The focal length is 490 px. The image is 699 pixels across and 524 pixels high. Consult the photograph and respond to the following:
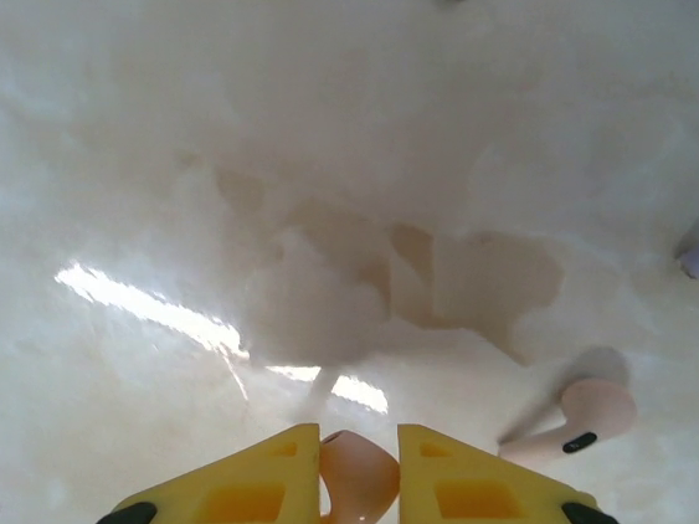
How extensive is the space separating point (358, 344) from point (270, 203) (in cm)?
3.7

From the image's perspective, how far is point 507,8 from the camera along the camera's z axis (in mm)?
88

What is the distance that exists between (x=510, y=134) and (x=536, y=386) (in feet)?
0.19

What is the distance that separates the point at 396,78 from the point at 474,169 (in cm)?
2.3

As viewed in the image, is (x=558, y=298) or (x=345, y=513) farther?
(x=558, y=298)

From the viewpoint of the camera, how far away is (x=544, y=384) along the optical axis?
0.11m

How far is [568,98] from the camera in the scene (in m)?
0.09

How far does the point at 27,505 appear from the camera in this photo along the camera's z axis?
4.72 inches

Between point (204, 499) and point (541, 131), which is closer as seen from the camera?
point (204, 499)

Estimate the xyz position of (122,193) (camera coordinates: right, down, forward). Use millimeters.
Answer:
(-45, -13, 96)

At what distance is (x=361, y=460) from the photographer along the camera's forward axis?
3.52 inches

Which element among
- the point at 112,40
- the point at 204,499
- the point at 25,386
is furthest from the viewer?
the point at 25,386

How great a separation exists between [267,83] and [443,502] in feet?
0.25

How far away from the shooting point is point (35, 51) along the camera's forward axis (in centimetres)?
8.8

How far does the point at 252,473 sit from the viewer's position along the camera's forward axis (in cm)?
7.2

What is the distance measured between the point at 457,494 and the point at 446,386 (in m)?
0.04

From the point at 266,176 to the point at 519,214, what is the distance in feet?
0.17

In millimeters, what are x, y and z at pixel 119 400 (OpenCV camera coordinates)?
(-52, 32, 111)

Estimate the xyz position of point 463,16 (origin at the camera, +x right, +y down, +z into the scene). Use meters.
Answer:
(0.021, -0.044, 0.088)

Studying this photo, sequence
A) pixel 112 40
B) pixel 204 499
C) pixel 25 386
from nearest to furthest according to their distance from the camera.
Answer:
pixel 204 499 → pixel 112 40 → pixel 25 386

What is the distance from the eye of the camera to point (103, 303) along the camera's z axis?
0.340 feet

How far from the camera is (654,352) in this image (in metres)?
0.11
